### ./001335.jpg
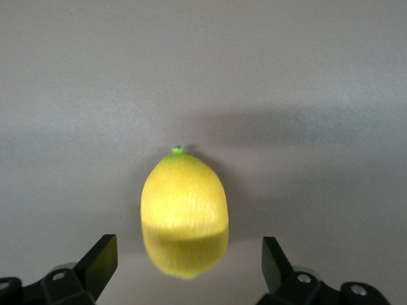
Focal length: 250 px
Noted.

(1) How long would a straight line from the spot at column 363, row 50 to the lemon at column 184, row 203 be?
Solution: around 18.5 cm
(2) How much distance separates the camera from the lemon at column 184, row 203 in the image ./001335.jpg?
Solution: around 15.7 cm
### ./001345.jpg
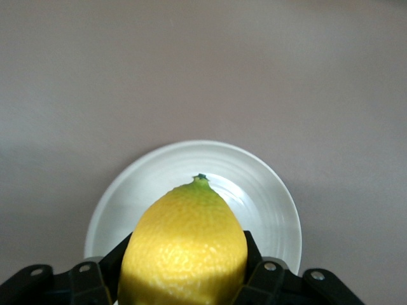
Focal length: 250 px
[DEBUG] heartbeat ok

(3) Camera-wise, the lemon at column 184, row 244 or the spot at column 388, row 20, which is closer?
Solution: the lemon at column 184, row 244
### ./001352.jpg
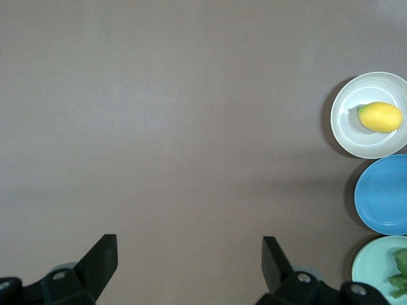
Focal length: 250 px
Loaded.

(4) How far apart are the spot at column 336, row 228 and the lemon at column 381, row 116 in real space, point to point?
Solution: around 28.7 cm
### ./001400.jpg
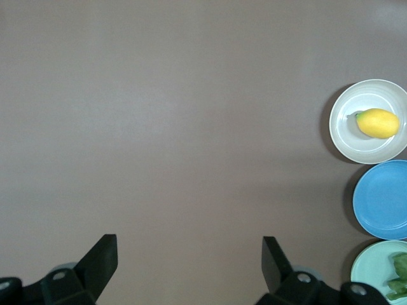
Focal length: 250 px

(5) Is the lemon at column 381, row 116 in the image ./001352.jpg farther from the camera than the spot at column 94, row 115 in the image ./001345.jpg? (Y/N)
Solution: Y
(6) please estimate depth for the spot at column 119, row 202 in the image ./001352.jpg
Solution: around 63.1 cm
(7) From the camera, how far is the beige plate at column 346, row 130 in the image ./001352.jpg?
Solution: around 57.9 cm
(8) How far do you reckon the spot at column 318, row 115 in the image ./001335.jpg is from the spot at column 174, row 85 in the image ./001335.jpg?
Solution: around 12.0 cm
